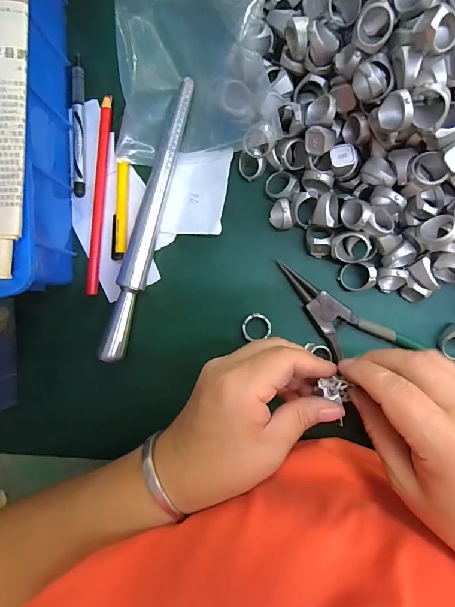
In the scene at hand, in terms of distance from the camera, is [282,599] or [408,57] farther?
[408,57]

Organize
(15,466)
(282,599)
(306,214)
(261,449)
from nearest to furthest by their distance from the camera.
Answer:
(282,599) → (261,449) → (306,214) → (15,466)

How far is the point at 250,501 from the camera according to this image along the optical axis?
0.213 m

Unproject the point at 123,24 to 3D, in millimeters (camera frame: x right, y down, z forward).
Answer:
(-88, -238, 310)

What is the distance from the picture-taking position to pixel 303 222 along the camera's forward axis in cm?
29.9

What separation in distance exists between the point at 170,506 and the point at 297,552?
0.233 feet

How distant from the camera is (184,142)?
0.311 m

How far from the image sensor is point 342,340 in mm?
302

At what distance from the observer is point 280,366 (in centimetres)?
21.0

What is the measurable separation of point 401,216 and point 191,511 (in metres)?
0.259

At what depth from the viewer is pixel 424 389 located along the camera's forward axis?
0.193 m

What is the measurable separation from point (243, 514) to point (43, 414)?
19.9cm

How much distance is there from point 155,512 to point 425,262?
25.3 cm

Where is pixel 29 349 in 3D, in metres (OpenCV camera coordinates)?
(-0.167, 0.038, 0.322)

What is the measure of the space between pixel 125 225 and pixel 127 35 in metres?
0.162

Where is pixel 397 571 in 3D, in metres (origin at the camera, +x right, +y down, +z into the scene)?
(0.088, 0.138, 0.192)

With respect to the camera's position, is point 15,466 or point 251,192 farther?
point 15,466

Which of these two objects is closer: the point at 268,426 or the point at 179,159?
the point at 268,426

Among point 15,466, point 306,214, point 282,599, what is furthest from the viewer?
point 15,466

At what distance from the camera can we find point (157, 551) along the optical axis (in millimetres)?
185

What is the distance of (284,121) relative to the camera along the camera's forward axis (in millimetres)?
290

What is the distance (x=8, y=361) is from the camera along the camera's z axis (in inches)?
11.86

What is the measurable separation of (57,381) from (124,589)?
194 mm
